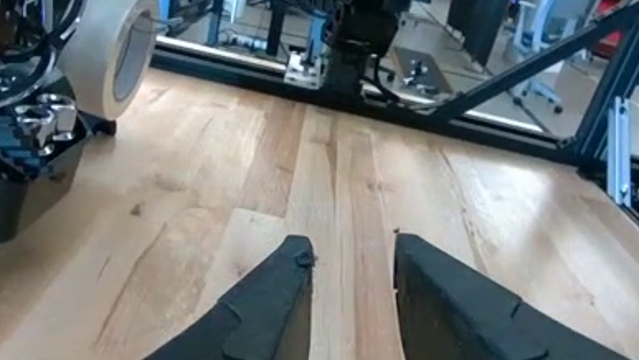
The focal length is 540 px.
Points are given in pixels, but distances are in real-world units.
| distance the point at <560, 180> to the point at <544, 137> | 11.8 centimeters |
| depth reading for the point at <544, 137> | 80.8 centimeters |
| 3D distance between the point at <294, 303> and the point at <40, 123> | 25.3 centimeters |
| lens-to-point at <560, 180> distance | 71.0 centimeters |
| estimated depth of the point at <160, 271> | 35.4 centimeters |
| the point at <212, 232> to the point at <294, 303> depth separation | 33.7 centimeters |
